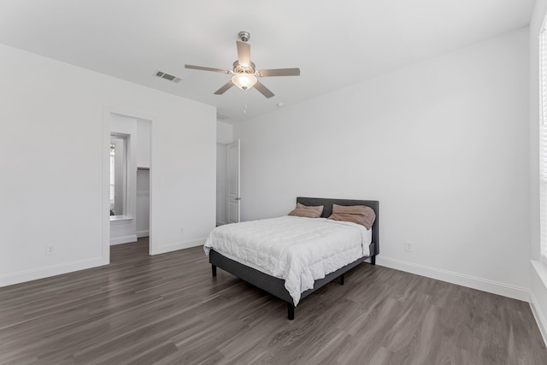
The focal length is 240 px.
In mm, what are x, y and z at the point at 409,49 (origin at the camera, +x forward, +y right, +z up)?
(2969, 1708, 1670)

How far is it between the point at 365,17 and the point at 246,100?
273 centimetres

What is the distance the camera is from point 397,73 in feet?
11.5

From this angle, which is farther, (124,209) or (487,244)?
(124,209)

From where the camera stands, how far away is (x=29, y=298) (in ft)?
8.47

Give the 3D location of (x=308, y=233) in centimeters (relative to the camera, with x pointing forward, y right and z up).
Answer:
(282, 42, -61)

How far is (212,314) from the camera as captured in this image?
2.29 m

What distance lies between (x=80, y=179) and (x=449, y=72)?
5.26 metres

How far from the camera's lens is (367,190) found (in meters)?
3.79

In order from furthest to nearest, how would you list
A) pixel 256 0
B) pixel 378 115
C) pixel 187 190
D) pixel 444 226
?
pixel 187 190
pixel 378 115
pixel 444 226
pixel 256 0

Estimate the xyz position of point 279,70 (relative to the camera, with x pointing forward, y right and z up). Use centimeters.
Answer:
(239, 6, 113)

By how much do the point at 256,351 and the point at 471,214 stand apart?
288 cm

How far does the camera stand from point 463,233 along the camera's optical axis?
2922mm

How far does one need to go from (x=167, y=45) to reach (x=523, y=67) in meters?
4.04

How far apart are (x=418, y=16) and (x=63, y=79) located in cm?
451

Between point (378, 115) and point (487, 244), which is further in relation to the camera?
point (378, 115)

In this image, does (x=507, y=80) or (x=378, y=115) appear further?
(x=378, y=115)

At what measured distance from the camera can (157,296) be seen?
8.70ft

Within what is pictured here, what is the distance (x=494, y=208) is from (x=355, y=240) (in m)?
1.58

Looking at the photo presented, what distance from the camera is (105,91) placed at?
3.68 m

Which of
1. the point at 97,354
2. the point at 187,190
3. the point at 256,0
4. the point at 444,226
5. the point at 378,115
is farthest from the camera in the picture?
the point at 187,190

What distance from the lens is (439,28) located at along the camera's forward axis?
8.48 ft

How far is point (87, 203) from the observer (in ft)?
11.5
